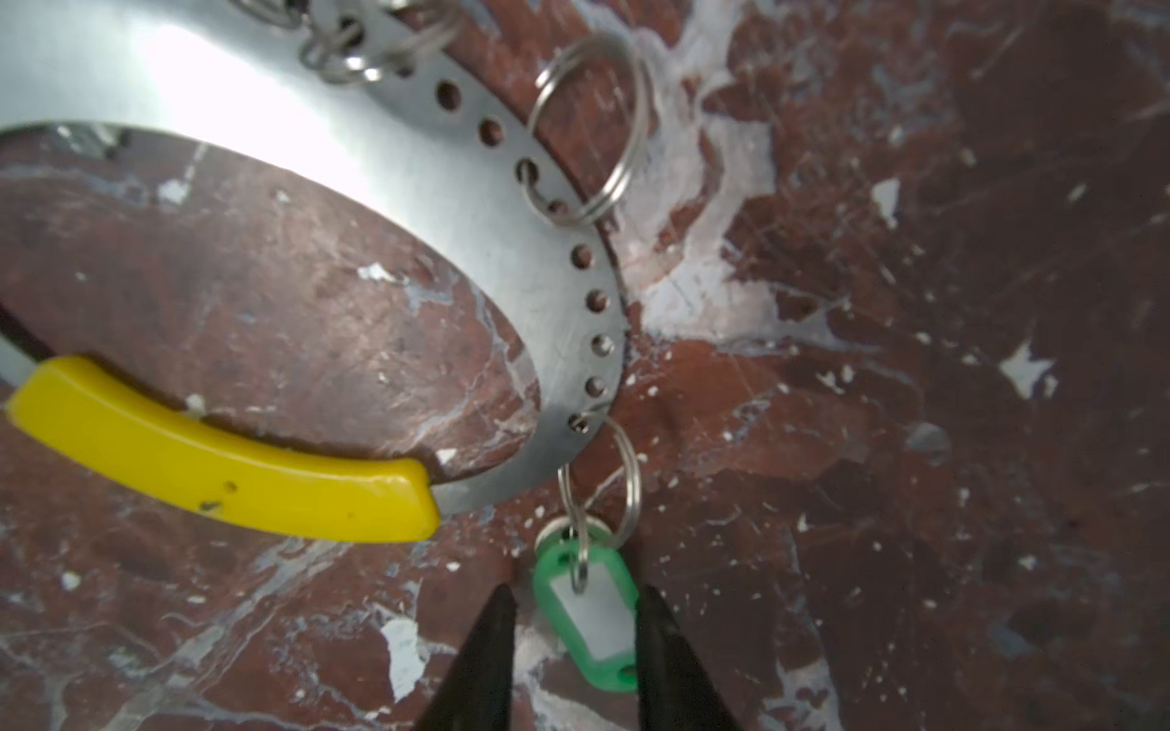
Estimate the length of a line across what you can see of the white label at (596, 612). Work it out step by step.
Physical size ~ 1.3 cm
Edge pixels: (574, 625), (622, 598)
Size in the image = sqrt((622 - 574)**2 + (625 - 598)**2) = 55 px
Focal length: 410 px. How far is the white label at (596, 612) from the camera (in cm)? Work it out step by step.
Depth = focal length * physical size / size in the image = 410 * 1.3 / 55 = 9.7 cm
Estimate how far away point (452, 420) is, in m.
0.087
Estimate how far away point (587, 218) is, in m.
0.075
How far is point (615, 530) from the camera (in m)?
0.097
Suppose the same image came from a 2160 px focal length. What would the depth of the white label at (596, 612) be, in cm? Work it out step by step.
Depth = focal length * physical size / size in the image = 2160 * 1.3 / 55 = 51.1 cm
